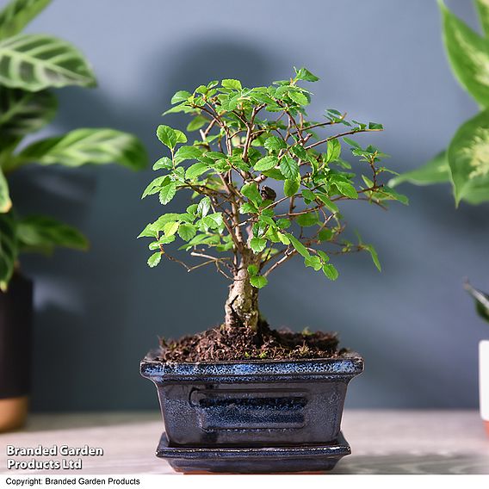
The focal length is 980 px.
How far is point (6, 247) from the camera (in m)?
0.789
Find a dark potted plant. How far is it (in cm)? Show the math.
Pixel: (246, 244)
Opposite edges: (246, 471), (270, 85)
Size in the image = √((270 − 246)² + (471 − 85)²) = 387 px
Real size ≈ 26.1 cm
Distance = focal length × real size ÷ size in the image = 980 × 26.1 ÷ 387 = 66.1 cm
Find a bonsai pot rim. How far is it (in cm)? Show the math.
Pixel: (252, 368)
Opposite edges: (140, 370), (362, 367)
Size in the image = √((362 − 140)² + (370 − 367)²) = 222 px
Real size ≈ 14.8 cm
Distance = focal length × real size ÷ size in the image = 980 × 14.8 ÷ 222 = 65.3 cm
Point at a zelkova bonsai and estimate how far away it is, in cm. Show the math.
Pixel: (258, 189)
Opposite edges: (188, 357), (305, 71)
Size in the image = √((305 − 188)² + (357 − 71)²) = 309 px
Real size ≈ 21.4 cm
Distance = focal length × real size ÷ size in the image = 980 × 21.4 ÷ 309 = 67.9 cm
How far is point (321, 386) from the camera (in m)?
0.657
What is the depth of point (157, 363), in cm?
65.7
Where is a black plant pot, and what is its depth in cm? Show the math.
Pixel: (252, 413)
Opposite edges: (163, 415), (342, 411)
Size in the image = √((342 − 163)² + (415 − 411)²) = 179 px
Real size ≈ 12.1 cm
Distance = focal length × real size ÷ size in the image = 980 × 12.1 ÷ 179 = 66.2 cm
